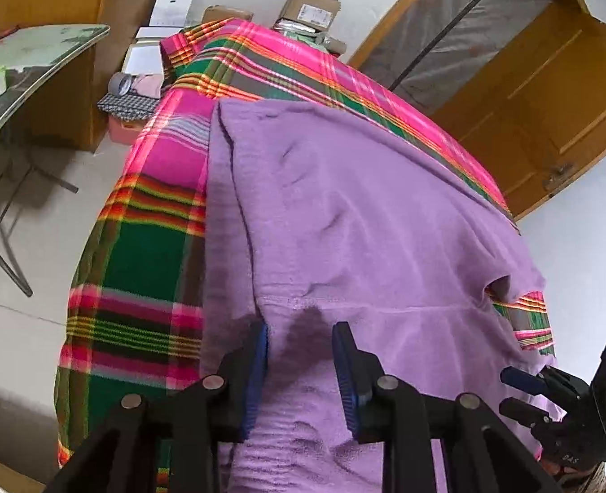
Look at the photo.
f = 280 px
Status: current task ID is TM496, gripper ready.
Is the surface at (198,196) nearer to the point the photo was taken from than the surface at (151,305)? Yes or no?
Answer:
No.
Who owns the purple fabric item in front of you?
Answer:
I can't tell from the photo who owns it.
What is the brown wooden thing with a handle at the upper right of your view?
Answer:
A door
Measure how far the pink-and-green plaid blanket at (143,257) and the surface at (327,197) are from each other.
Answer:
Approximately 120 mm.
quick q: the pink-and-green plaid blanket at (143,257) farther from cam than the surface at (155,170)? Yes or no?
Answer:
No.
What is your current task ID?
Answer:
My current task ID is TM496.
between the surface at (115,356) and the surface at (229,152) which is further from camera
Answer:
The surface at (229,152).
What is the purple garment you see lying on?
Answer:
A plaid cloth
